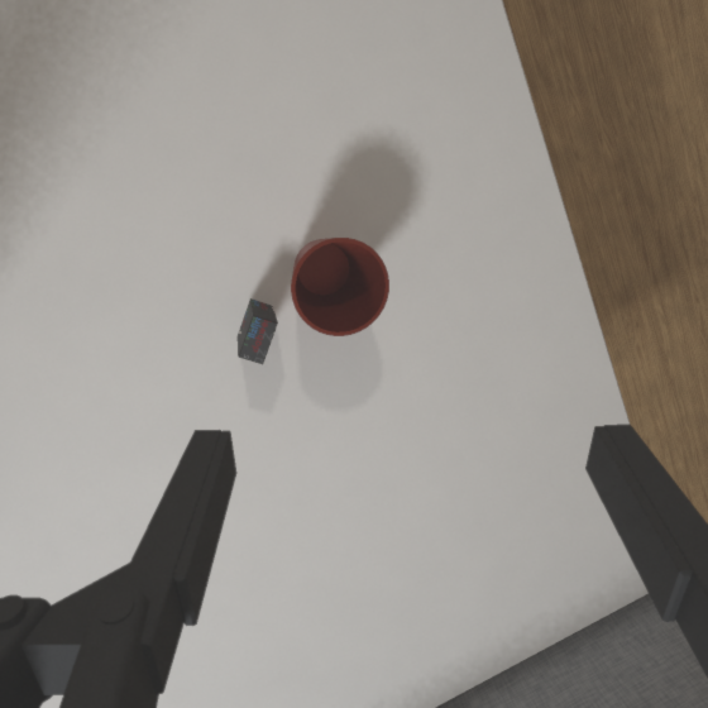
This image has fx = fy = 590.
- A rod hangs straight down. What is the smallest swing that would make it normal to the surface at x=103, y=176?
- 0 deg.
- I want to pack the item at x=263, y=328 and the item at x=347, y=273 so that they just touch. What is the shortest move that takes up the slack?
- 20 mm.
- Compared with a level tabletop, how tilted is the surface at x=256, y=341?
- 0 deg.
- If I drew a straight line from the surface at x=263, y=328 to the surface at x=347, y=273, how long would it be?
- 96 mm.
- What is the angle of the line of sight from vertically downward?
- 21 deg.
